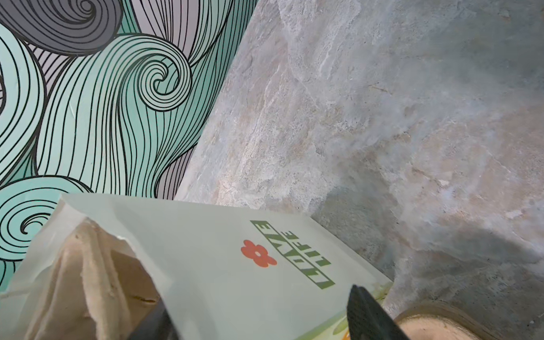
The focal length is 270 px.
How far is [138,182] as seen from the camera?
51.4cm

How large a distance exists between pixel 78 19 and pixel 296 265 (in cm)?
42.9

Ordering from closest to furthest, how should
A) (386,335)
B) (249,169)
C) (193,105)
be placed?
1. (386,335)
2. (249,169)
3. (193,105)

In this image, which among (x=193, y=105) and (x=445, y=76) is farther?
(x=193, y=105)

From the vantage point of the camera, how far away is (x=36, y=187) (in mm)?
401

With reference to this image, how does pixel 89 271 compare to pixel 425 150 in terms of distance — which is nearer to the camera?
pixel 89 271

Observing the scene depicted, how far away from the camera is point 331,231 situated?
324 mm

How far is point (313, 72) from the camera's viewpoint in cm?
38.3

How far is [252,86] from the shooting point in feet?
1.485

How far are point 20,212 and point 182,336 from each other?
47.7 cm

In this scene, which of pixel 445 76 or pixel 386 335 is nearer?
pixel 386 335

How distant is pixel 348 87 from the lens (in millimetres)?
347

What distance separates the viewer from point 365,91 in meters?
0.331

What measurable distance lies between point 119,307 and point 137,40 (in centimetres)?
44.1

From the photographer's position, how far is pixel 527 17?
0.826 feet

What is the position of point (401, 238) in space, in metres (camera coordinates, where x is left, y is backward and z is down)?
(-0.131, -0.281, 0.064)

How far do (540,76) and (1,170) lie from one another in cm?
63.7

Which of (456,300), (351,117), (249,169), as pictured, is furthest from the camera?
(249,169)

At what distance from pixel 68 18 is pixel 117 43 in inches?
2.59

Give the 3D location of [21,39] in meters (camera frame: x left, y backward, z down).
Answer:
(0.327, -0.326, -0.159)

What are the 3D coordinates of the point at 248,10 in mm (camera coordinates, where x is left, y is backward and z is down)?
(50, -544, -318)

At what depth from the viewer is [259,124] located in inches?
16.72

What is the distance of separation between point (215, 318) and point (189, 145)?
50.5 cm
